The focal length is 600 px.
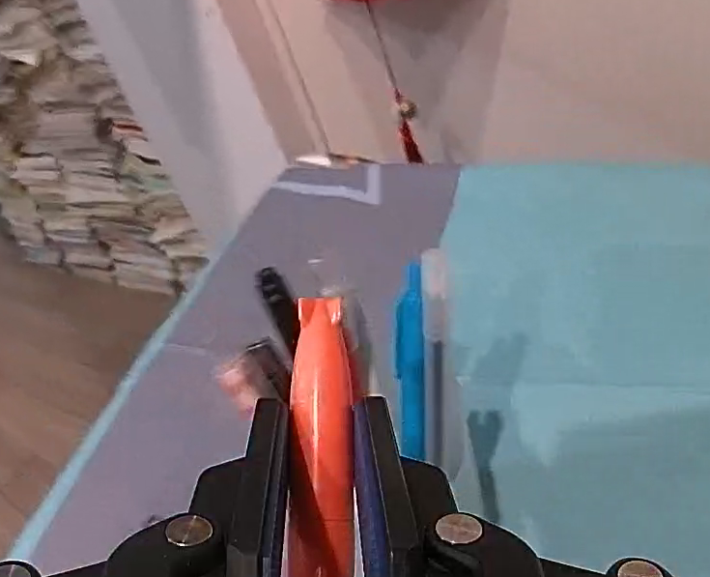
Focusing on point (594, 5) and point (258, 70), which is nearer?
point (594, 5)

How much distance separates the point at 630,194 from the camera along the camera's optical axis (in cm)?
36.6

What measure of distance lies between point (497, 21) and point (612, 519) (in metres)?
0.49

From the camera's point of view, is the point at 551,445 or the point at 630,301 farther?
the point at 630,301

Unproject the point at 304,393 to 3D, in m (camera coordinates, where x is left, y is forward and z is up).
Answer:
(0.010, 0.119, -0.021)

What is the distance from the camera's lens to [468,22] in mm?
560

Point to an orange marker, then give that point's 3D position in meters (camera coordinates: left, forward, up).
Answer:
(322,452), at (0.006, 0.112, -0.032)

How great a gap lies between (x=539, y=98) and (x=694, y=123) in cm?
17.1

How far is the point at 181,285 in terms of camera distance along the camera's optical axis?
49.93 inches

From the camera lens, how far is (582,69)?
0.55m

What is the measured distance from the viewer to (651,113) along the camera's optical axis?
0.54 m

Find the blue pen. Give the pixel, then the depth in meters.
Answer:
[409,365], 0.201 meters

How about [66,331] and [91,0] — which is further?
[66,331]

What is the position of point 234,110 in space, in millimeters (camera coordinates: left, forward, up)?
(148, 701, 219)

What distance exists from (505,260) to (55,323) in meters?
1.35

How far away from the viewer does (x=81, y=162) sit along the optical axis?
43.76 inches

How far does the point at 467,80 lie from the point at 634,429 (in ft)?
1.51

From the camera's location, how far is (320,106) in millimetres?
726

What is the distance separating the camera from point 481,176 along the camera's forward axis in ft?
1.40
